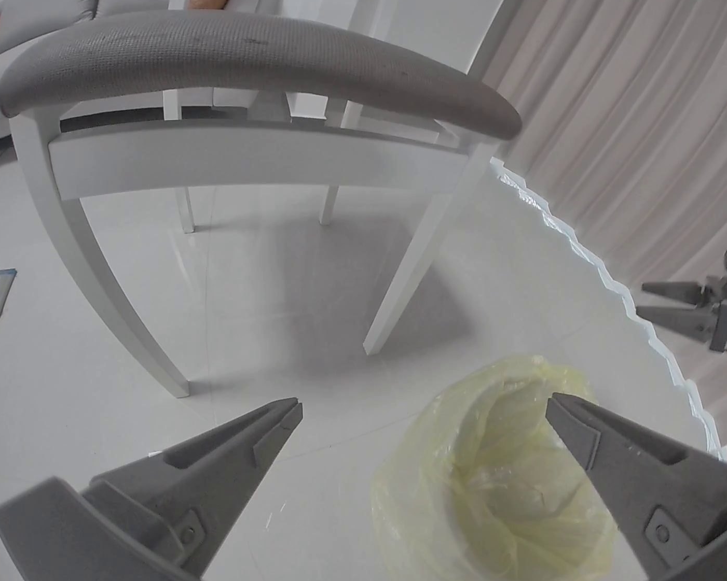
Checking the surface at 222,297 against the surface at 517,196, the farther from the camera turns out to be the surface at 517,196.
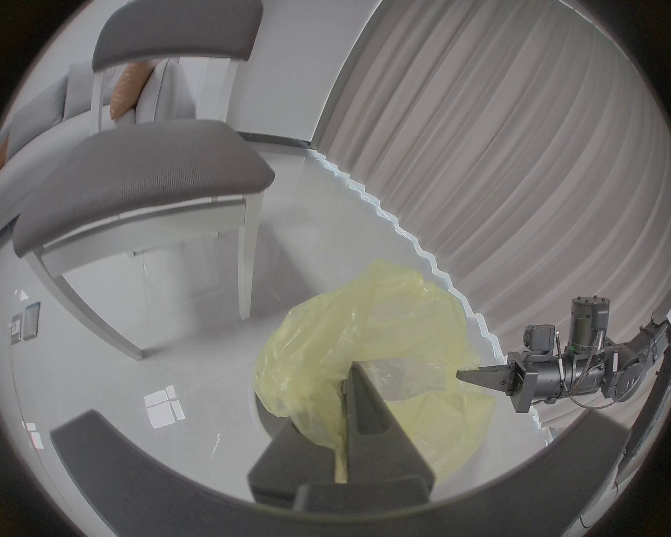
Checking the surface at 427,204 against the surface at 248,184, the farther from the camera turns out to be the surface at 427,204.
